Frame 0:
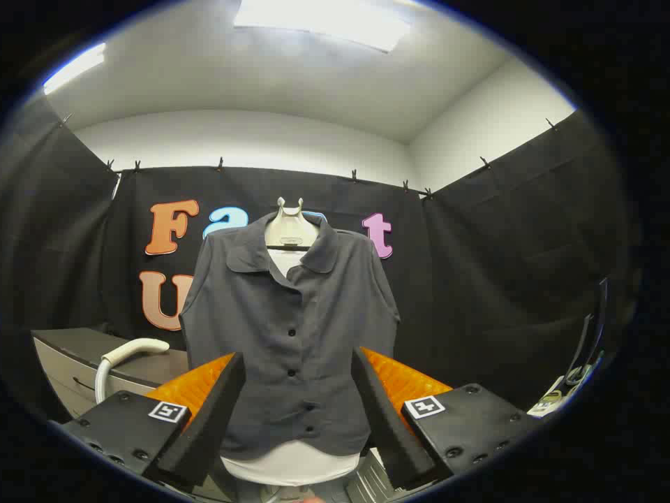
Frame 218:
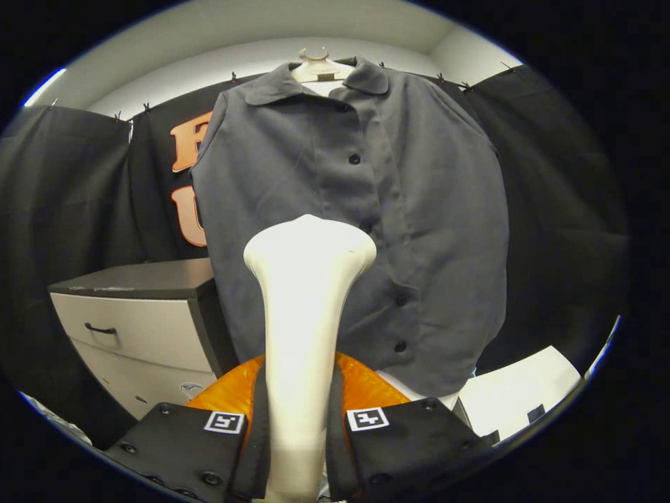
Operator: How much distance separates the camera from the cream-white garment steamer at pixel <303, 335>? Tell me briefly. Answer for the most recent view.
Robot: Depth: 10.7 centimetres.
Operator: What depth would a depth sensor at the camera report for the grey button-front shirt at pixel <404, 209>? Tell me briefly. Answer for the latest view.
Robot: Roughly 26.7 centimetres from the viewpoint.
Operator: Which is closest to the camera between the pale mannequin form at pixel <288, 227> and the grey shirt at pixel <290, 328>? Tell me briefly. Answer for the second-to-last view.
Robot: That would be the grey shirt.
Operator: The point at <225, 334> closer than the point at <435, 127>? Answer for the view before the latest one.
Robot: yes
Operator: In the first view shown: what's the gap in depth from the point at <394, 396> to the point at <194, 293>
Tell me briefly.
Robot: The point at <194, 293> sits 29.1 centimetres further back.
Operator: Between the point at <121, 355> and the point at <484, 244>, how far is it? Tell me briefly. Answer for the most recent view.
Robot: The distance is about 67.3 centimetres.
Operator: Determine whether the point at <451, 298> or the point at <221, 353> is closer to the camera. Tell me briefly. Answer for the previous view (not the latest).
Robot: The point at <221, 353> is in front.
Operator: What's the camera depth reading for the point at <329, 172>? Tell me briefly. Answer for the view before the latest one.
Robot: I'd say 142.9 centimetres.
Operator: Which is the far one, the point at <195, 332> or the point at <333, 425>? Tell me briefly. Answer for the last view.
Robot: The point at <195, 332> is farther.
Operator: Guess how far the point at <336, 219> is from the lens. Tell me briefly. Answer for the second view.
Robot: It's roughly 27.0 centimetres from the lens.
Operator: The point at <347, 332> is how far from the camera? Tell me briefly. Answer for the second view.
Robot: Maybe 26.7 centimetres.
